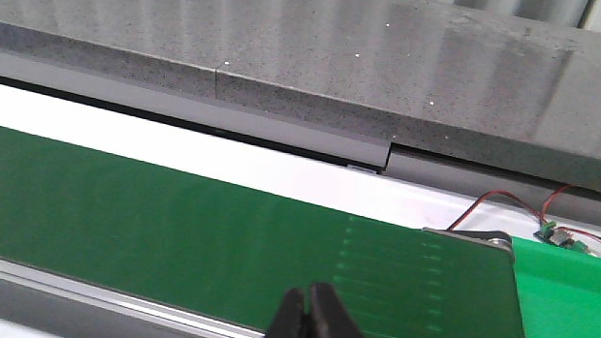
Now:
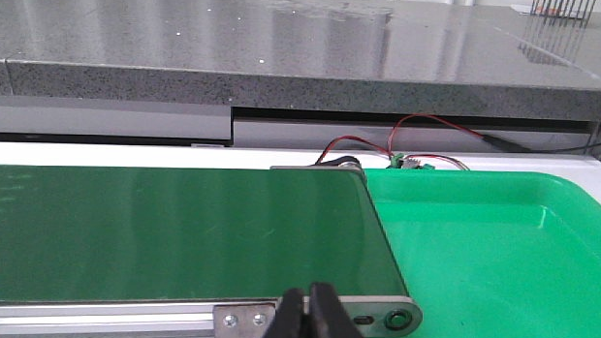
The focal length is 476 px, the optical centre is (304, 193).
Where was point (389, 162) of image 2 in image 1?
[538, 227]
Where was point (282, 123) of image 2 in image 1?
[437, 164]
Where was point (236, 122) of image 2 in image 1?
[393, 154]
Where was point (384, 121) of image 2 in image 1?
[543, 184]
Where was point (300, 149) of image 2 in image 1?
[450, 192]
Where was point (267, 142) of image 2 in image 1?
[417, 178]
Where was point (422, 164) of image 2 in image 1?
[574, 238]
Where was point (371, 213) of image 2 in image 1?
[513, 305]
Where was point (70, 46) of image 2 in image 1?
[265, 61]
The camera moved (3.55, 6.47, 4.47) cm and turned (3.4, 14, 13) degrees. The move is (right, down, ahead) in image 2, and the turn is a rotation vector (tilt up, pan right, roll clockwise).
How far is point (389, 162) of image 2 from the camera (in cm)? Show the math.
Same point in image 1: (538, 227)
Lens distortion: small
With the camera's turn undone = (538, 227) rotated by (-3.4, -14, -13) degrees = (412, 215)
Shift in y = 215 - 162 = 53 px
Pixels from centre = 215 - 193 = 22 px
Depth = (focal length * move down - pixels from centre * move ahead) / shift = (476 * 6.47 - 22 * 4.47) / 53 = (3079.72 - 98.34) / 53 = 2981.38 / 53 = 56.3 cm
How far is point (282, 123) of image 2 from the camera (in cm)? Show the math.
Same point in image 1: (437, 164)
Lens distortion: small
With the camera's turn undone = (437, 164) rotated by (-3.4, -14, -13) degrees = (312, 178)
Shift in y = 178 - 123 = 55 px
Pixels from centre = 178 - 193 = -15 px
Depth = (focal length * move down - pixels from centre * move ahead) / shift = (476 * 6.47 - (-15) * 4.47) / 55 = (3079.72 - (-67.05)) / 55 = 3146.77 / 55 = 57.2 cm
